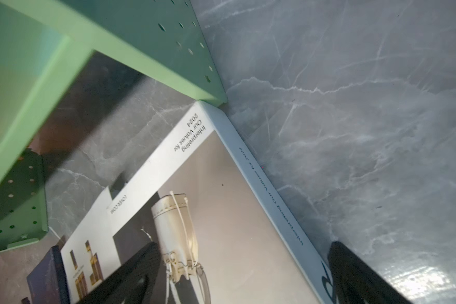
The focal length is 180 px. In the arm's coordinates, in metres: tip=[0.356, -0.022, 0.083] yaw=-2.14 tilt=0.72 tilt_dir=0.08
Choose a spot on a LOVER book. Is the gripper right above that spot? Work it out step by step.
LOVER book: pixel (229, 202)
Going straight down, the gripper lands at: (263, 231)
Offset right in the picture: about -0.026 m
Offset up in the picture: about 0.017 m
Picture right, in the arm's axes = (cos(yaw), sin(yaw)) = (cos(-2.14), sin(-2.14)) = (-0.539, -0.842)
Picture up, in the arm's axes = (-sin(yaw), cos(yaw)) = (0.842, -0.539)
Move = offset right * picture right + offset up * picture up = -0.026 * (-0.539, -0.842) + 0.017 * (0.842, -0.539) = (0.028, 0.013) m
New position = tip + move = (0.356, -0.022) + (0.028, 0.013) = (0.384, -0.009) m
Distance to move = sqrt(0.028^2 + 0.013^2) = 0.031 m
Lined up (within 0.02 m)? 0.031 >= 0.02, so no
